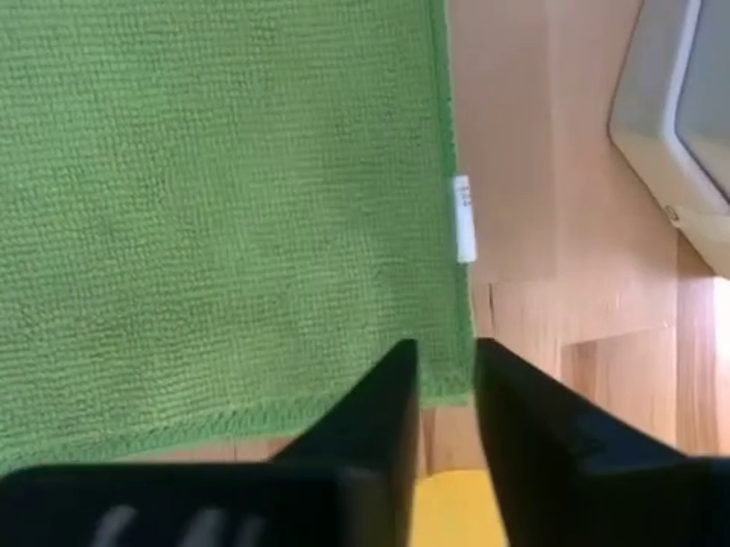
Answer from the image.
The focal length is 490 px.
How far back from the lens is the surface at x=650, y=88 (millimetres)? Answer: The surface at x=650, y=88 sits about 124 millimetres away.
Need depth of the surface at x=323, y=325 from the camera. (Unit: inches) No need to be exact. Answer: The camera is 5 inches from the surface at x=323, y=325.
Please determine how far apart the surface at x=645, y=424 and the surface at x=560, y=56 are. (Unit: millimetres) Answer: Estimated: 117 millimetres.
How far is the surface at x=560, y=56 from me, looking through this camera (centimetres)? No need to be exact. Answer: Roughly 13 centimetres from the viewpoint.
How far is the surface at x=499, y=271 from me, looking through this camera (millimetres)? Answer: Looks like 135 millimetres.
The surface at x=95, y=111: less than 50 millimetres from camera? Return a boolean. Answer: False
